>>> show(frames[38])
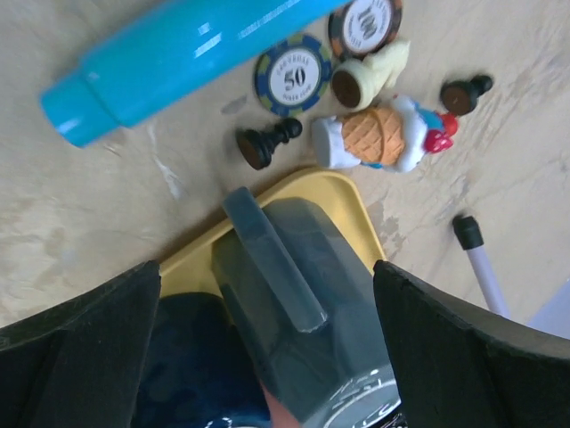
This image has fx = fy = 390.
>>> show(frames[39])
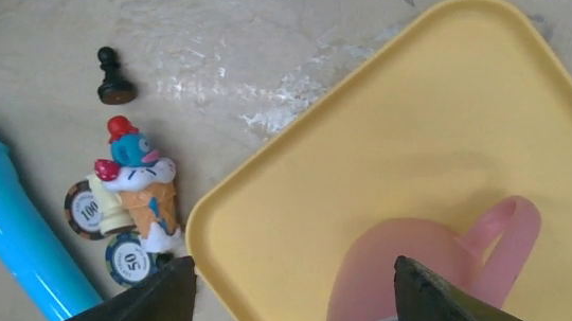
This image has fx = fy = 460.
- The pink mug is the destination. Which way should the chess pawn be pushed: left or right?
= right
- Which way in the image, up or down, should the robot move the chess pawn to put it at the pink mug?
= down
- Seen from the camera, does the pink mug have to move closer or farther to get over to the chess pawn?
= farther
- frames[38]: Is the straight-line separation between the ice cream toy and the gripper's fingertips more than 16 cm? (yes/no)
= No.
